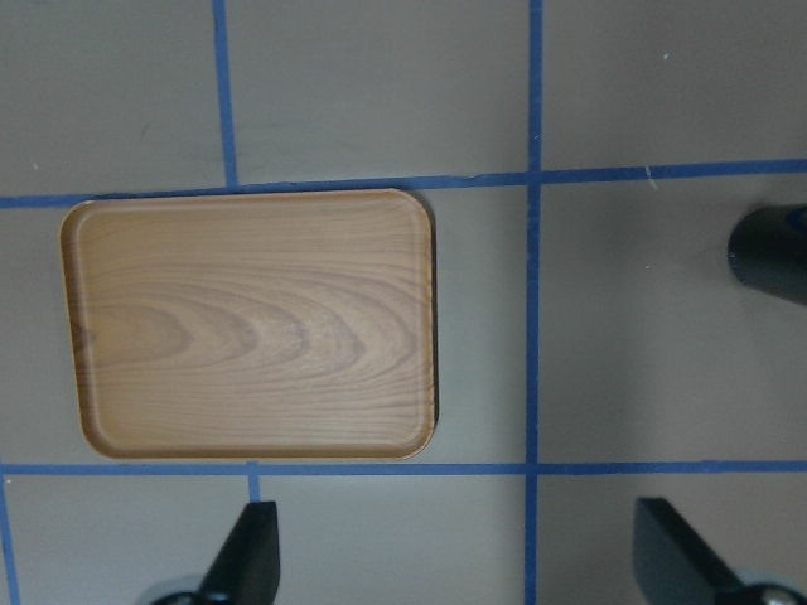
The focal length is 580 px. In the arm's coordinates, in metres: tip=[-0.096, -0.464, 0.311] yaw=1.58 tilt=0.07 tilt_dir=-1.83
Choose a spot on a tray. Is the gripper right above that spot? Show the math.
Tray: pixel (247, 327)
Where the gripper would land: (452, 337)
Offset right in the picture ≈ -0.171 m
Offset up in the picture ≈ 0.012 m
Picture right, in the arm's axes = (cos(yaw), sin(yaw)) = (cos(1.58), sin(1.58)) = (-0.009, 1.000)
Picture up, in the arm's axes = (-sin(yaw), cos(yaw)) = (-1.000, -0.009)
Move = offset right × picture right + offset up × picture up = -0.171 × (-0.009, 1.000) + 0.012 × (-1.000, -0.009) = (-0.010, -0.171) m
Goal = tip + move = (-0.096, -0.464) + (-0.010, -0.171) = (-0.106, -0.635) m
Distance to move = √((-0.010)² + (-0.171)²) = 0.171 m
Lined up (within 0.02 m)? 0.171 ≥ 0.02, so no
